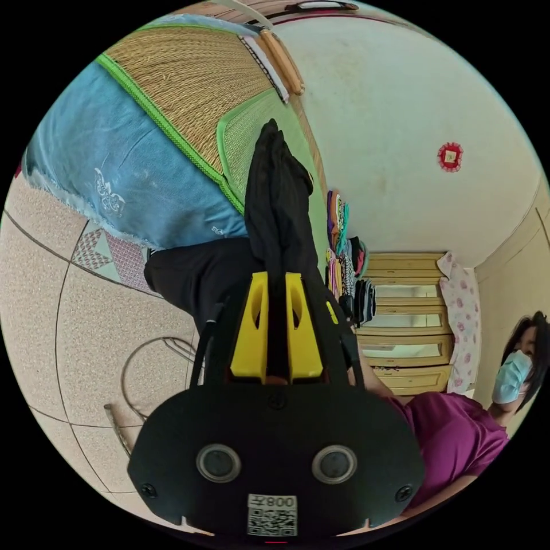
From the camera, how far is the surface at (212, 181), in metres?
0.27 metres or so.
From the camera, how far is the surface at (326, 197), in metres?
1.85 metres or so.
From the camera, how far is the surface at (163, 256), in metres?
0.56 metres or so.
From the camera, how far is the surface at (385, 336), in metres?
2.50 metres or so.
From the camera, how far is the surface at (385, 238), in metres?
2.54 metres or so.
